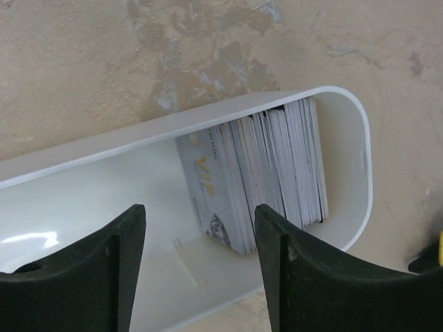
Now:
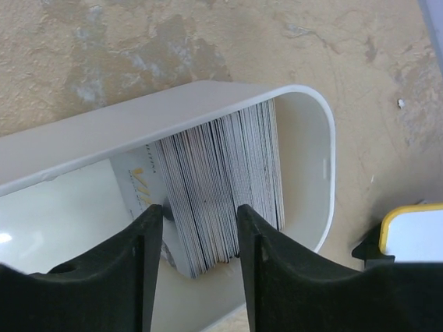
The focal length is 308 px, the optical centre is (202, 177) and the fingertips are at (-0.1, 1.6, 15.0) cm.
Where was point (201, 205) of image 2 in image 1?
[253, 188]
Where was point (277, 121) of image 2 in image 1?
[318, 120]
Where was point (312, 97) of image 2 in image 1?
[345, 96]
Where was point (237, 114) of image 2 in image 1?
[282, 110]
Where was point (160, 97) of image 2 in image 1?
[219, 103]
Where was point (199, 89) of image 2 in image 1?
[251, 96]
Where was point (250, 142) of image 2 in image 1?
[294, 136]
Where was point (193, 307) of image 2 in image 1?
[245, 276]
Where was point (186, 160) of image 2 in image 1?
[241, 147]
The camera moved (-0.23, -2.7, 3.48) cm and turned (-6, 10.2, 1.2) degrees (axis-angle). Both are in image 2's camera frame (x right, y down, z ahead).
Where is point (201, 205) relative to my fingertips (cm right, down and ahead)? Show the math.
Same point in image 1: (253, 188)
Lens distortion: small
Without the rotation = (253, 188) rotated by (6, -10.2, -1.2) degrees = (198, 155)
Disparity in y = 155 - 205 = -50 px
Pixels from centre = 155 - 177 = -22 px
Depth = (focal length × move down - pixels from centre × move ahead) / disparity = (308 × (-2.7) - (-22) × 3.48) / (-50) = (-831.6 - (-76.56)) / (-50) = -755.04 / (-50) = 15.1 cm
Right of the camera = (x - centre x) × depth / focal length = (201 - 202) × 15.1 / 308 = 0.0 cm
Down from the camera = (y - centre y) × depth / focal length = (205 - 177) × 15.1 / 308 = 1.4 cm
From the fingertips = (right, down, depth) - fingertips = (0.0, 1.4, 15.1) - (-0.1, 1.6, 15.0) = (0.1, -0.2, 0.1) cm
If I closed now, would that point be between the fingertips? yes
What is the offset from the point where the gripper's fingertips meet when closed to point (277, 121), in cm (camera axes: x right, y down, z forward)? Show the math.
Same point in image 1: (318, 120)
Lens distortion: small
Without the rotation = (318, 120) rotated by (6, -10.2, -1.2) degrees = (259, 88)
Disparity in y = 88 - 121 = -33 px
Pixels from centre = 88 - 177 = -89 px
Depth = (focal length × move down - pixels from centre × move ahead) / disparity = (308 × (-2.7) - (-89) × 3.48) / (-33) = (-831.6 - (-309.72)) / (-33) = -521.88 / (-33) = 15.8 cm
Right of the camera = (x - centre x) × depth / focal length = (277 - 202) × 15.8 / 308 = 3.8 cm
Down from the camera = (y - centre y) × depth / focal length = (121 - 177) × 15.8 / 308 = -2.9 cm
From the fingertips = (right, down, depth) - fingertips = (3.8, -2.9, 15.8) - (-0.1, 1.6, 15.0) = (3.9, -4.5, 0.8) cm
If I closed now, would that point be between the fingertips? no
